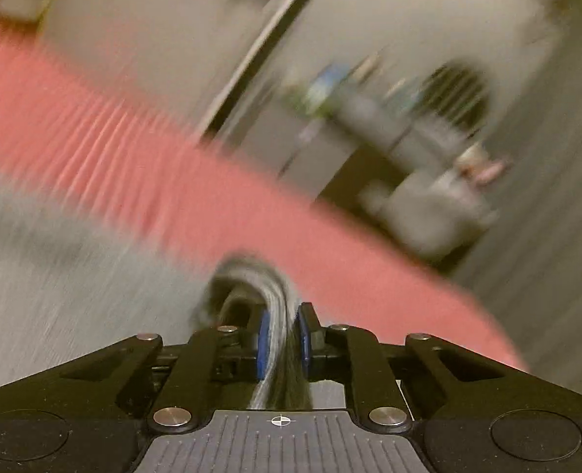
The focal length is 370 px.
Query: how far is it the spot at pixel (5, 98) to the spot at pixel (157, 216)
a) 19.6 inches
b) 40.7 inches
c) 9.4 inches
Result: c
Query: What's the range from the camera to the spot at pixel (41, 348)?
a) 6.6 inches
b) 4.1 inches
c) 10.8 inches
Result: a
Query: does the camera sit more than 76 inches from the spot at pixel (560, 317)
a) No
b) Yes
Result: a
